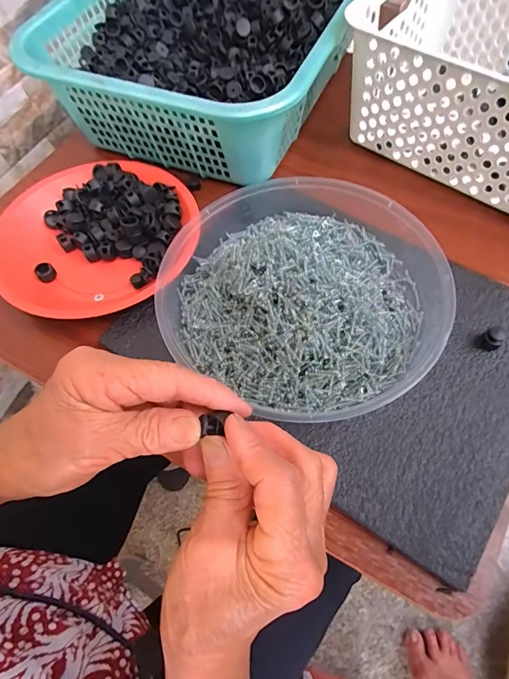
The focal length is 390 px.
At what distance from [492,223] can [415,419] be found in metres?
0.233

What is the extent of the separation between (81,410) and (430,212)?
0.381 metres

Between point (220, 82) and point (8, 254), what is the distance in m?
0.276

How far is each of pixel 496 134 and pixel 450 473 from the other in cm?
29.5

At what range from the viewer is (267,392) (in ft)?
0.968

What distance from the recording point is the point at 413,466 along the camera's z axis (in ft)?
0.885

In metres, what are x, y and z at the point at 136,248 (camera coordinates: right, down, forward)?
(-0.113, -0.084, 0.394)

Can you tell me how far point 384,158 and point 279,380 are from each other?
0.994ft

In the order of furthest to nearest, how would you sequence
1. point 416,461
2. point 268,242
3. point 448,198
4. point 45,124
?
point 45,124, point 448,198, point 268,242, point 416,461

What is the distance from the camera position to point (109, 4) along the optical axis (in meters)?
0.495

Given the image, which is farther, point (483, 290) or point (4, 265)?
point (4, 265)

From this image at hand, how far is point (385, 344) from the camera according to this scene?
30.8cm

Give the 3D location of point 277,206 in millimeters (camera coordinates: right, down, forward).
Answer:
(24, -125, 392)

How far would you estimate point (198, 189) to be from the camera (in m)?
0.446

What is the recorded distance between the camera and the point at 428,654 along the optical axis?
582 millimetres

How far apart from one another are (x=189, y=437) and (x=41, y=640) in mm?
191

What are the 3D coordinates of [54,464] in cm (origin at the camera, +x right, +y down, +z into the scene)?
(-9.3, 5.9, 17.8)

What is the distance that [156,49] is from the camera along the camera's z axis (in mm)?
461

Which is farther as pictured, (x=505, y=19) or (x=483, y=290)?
(x=505, y=19)

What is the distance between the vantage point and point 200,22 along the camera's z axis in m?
0.507

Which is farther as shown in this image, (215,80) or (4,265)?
(215,80)

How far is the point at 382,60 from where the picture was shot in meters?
0.377

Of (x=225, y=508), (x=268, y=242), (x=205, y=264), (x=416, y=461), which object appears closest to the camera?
(x=225, y=508)
